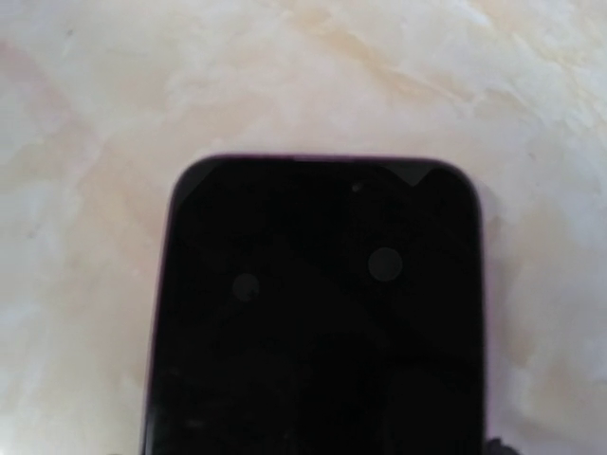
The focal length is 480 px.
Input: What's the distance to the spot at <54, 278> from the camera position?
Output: It's about 11.5 cm away.
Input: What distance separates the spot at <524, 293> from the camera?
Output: Roughly 11.9 cm.
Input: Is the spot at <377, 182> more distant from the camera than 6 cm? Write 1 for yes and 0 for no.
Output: 1
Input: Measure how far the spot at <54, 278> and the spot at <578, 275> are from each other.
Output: roughly 13.9 cm
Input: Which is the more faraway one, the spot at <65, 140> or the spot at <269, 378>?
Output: The spot at <65, 140>, I'd say.
